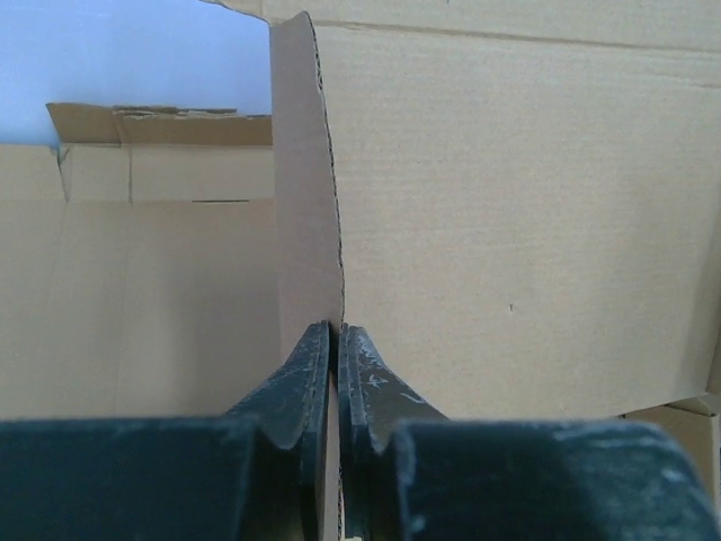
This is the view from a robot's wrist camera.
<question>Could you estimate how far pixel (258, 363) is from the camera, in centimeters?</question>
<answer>Somewhere near 41 cm.</answer>
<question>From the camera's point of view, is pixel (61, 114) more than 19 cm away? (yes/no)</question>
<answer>yes</answer>
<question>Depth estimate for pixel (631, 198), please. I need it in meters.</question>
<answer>Approximately 0.23 m.</answer>
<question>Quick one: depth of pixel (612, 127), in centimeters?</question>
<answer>I'd say 22 cm.</answer>
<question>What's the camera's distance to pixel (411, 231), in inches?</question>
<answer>8 in or so.</answer>
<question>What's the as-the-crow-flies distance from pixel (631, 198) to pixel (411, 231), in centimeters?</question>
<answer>Best guess: 11 cm.</answer>
